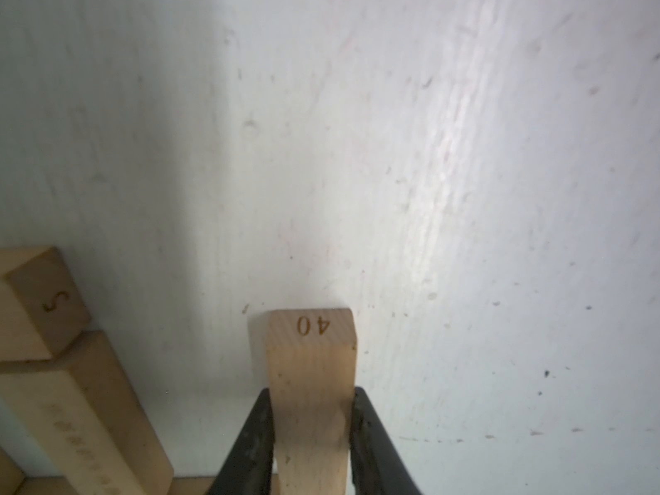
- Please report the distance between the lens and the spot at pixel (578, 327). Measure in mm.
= 89
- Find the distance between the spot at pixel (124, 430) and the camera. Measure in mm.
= 86
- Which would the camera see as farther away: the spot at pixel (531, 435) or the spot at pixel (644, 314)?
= spot at pixel (531, 435)
